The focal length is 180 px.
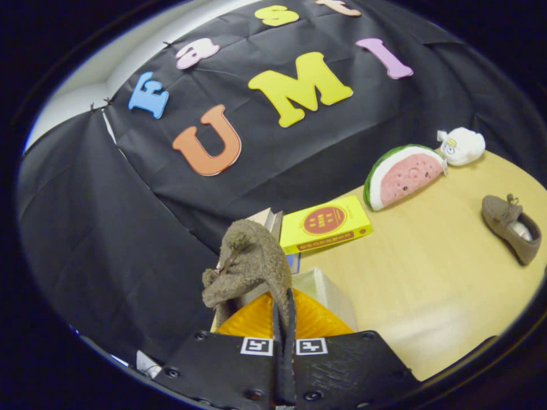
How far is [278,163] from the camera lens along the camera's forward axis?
0.776 metres

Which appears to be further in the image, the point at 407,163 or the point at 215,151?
the point at 215,151

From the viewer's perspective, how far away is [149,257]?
73.9 centimetres

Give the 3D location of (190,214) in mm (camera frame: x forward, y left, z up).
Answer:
(976, 480, -59)

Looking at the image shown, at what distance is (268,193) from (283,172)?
138mm

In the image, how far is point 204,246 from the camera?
102.8 centimetres

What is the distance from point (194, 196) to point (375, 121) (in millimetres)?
959

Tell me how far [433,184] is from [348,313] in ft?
1.680

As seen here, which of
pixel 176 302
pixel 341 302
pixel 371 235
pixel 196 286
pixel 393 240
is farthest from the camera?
pixel 196 286

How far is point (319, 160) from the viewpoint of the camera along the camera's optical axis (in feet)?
2.441

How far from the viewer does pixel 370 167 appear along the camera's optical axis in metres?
0.724

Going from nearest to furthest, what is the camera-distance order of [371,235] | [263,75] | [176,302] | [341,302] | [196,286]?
[341,302] < [371,235] < [263,75] < [176,302] < [196,286]

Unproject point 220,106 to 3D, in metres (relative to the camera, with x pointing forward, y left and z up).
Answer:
(0.670, 0.246, 0.495)

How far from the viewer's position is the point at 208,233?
1.033m

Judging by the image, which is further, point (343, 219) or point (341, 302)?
point (343, 219)

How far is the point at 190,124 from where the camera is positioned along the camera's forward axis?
2.380ft

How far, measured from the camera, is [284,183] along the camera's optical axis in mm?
820

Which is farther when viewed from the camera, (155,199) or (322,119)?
(155,199)

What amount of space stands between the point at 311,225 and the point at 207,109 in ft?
2.347

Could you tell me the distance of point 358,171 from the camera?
0.743m

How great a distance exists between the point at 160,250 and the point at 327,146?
0.996 metres

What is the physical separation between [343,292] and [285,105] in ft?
2.505

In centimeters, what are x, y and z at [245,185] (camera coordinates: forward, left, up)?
(85.3, 13.1, 10.2)
